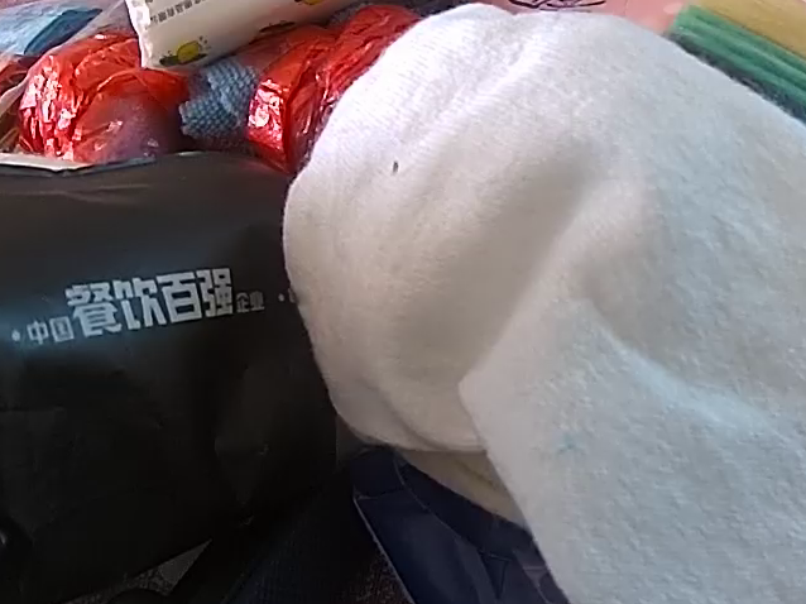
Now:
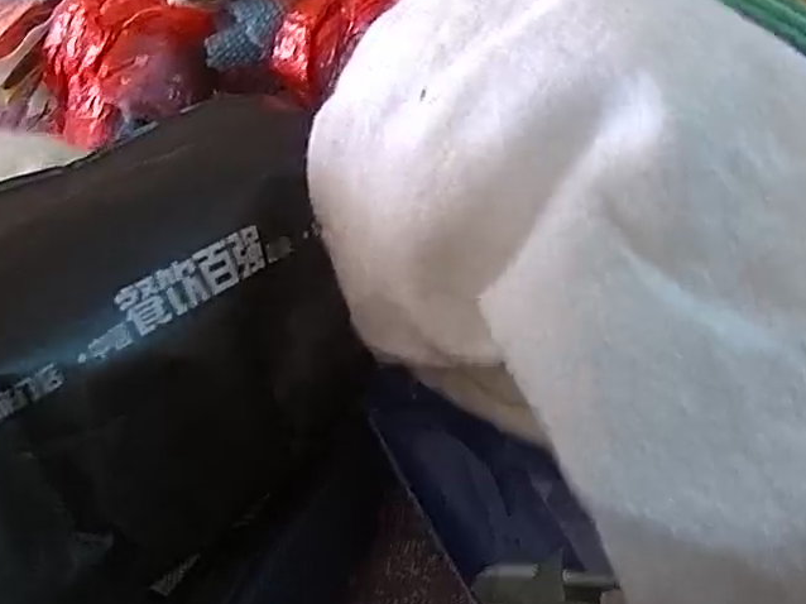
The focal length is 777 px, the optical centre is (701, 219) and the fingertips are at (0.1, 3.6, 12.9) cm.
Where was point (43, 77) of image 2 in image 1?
[19, 141]
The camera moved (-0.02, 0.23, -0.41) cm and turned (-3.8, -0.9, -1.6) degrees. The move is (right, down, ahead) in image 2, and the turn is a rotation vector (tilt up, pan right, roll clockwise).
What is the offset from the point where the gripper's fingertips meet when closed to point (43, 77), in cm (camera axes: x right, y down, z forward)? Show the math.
Same point in image 1: (19, 141)
Lens distortion: too large to triangulate
Depth ≈ 13.4 cm
Right of the camera ≈ -15.8 cm
Down from the camera ≈ -3.4 cm
From the fingertips = (right, down, depth) - fingertips = (-15.8, -3.4, 13.4) - (0.1, 3.6, 12.9) = (-15.9, -7.0, 0.5) cm
Would closing now pinch that exact spot? no
